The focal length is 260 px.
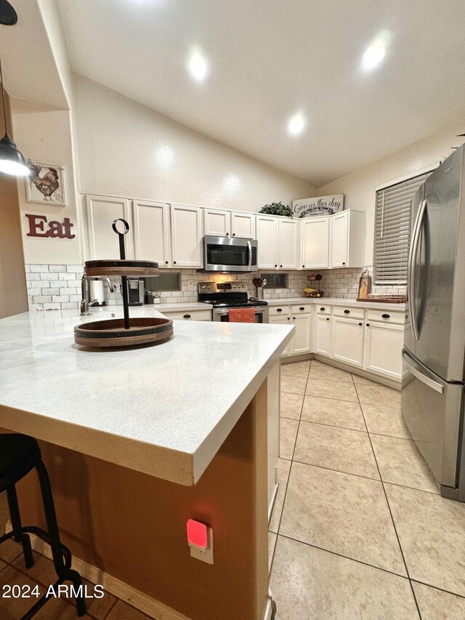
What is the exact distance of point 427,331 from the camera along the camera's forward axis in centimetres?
164

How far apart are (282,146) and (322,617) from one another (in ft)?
14.0

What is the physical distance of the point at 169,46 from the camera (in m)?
2.33

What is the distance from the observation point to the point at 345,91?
2.49m

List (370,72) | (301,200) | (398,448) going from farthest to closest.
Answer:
(301,200) → (370,72) → (398,448)

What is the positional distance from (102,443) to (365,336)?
3.30 metres

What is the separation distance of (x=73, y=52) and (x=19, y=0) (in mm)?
1494

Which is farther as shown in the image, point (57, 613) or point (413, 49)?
point (413, 49)

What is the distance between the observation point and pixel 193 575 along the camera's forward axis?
88 cm

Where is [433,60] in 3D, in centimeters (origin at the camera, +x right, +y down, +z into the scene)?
(159, -197, 208)

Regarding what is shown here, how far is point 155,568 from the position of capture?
3.13 ft

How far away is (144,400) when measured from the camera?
48 centimetres

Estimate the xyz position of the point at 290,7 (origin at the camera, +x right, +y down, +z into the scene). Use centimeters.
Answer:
(41, -211, 184)

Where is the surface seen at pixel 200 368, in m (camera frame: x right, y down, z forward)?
(-0.08, 0.15, 0.67)

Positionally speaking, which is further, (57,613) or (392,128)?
(392,128)

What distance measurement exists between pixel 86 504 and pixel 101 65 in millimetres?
3813

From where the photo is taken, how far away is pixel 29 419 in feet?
1.43

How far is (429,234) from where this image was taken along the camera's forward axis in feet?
5.34

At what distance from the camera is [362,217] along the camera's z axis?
12.6 ft

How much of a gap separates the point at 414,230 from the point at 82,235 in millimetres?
3060

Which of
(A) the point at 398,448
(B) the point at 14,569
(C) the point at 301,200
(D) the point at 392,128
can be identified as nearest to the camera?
(B) the point at 14,569

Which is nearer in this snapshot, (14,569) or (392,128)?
(14,569)

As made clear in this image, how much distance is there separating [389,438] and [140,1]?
149 inches
